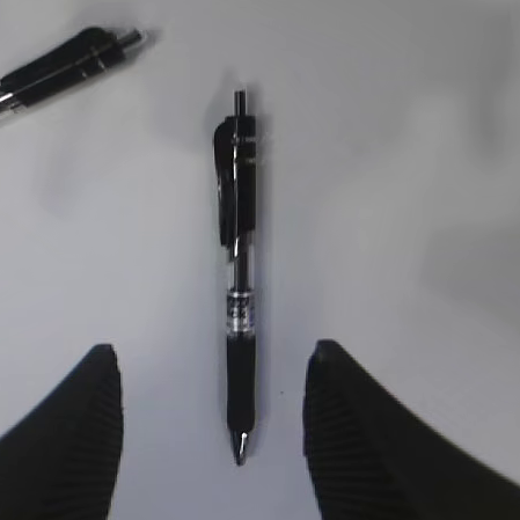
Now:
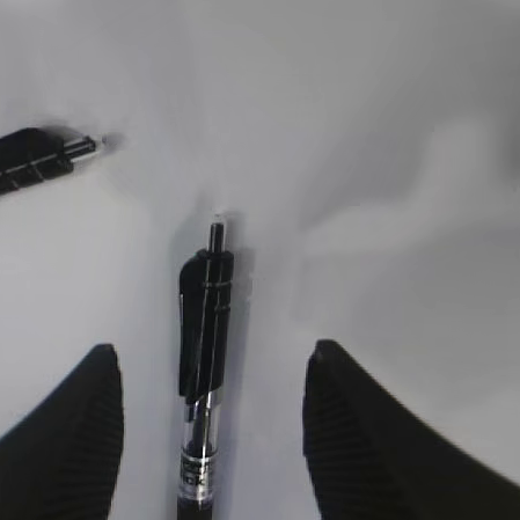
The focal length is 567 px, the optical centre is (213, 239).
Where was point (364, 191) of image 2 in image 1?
[359, 55]
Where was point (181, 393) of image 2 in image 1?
[222, 243]
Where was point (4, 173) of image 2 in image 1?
[74, 64]
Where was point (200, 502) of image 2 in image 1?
[245, 333]
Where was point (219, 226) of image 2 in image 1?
[241, 93]
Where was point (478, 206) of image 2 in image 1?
[456, 57]
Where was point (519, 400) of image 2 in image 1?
[512, 226]
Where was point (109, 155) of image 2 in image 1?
[153, 46]
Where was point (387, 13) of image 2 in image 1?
out of view
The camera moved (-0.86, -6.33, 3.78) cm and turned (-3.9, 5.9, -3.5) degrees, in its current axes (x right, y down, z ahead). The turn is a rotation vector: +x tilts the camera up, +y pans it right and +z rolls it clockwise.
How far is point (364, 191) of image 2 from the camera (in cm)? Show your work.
Same point in image 1: (359, 55)
Lens distortion: small
Without the rotation = (359, 55) rotated by (3.9, -5.9, 3.5) degrees = (313, 24)
Shift in y = 24 - 191 = -167 px
Pixels from centre = 24 - 239 = -215 px
Depth = (focal length * move down - pixels from centre * move ahead) / shift = (567 * (-6.33) - (-215) * 3.78) / (-167) = (-3589.11 - (-812.7)) / (-167) = -2776.41 / (-167) = 16.6 cm
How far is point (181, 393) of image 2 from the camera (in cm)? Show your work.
Same point in image 1: (222, 243)
Lens distortion: small
Without the rotation = (222, 243) rotated by (3.9, -5.9, 3.5) degrees = (164, 203)
Shift in y = 203 - 393 = -190 px
Pixels from centre = 203 - 239 = -36 px
Depth = (focal length * move down - pixels from centre * move ahead) / shift = (567 * (-6.33) - (-36) * 3.78) / (-190) = (-3589.11 - (-136.08)) / (-190) = -3453.03 / (-190) = 18.2 cm
